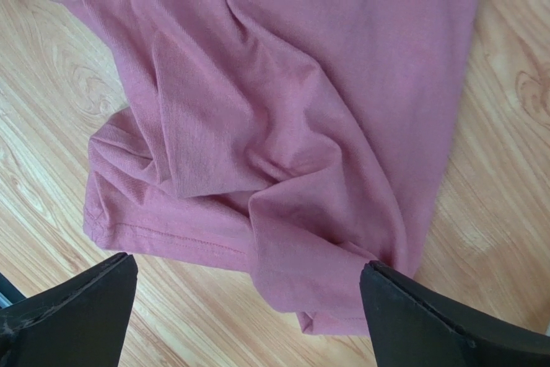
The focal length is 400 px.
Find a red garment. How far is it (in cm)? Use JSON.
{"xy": [269, 159], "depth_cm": 22.8}
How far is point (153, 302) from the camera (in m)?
0.300
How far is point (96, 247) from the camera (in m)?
0.291
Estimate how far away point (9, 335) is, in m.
0.076
